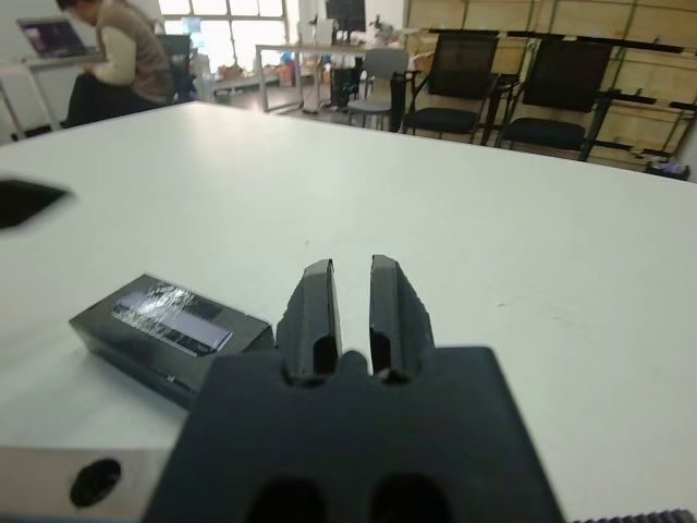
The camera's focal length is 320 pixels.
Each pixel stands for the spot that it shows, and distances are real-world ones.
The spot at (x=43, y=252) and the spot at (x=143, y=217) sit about 0.092 metres from each other.
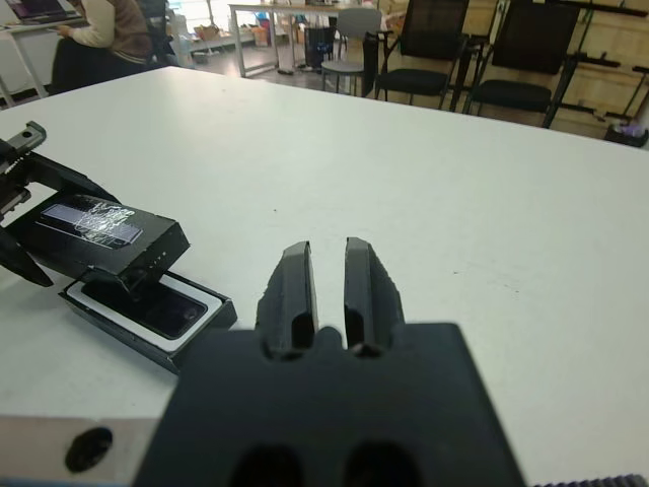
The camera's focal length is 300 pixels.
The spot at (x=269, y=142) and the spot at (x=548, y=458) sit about 0.441 metres from each other.
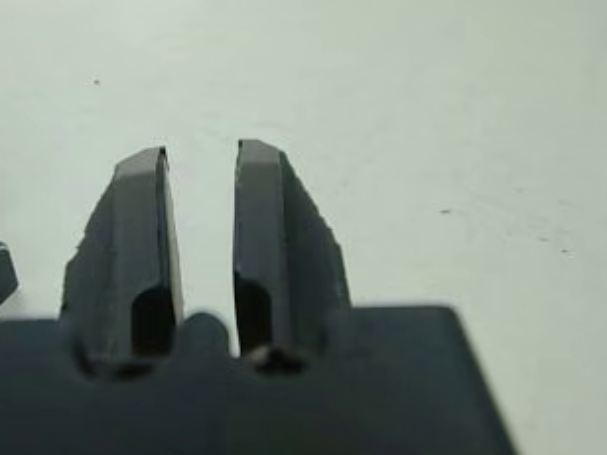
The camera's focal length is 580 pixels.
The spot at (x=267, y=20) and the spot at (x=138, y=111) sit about 0.125 metres from each other.
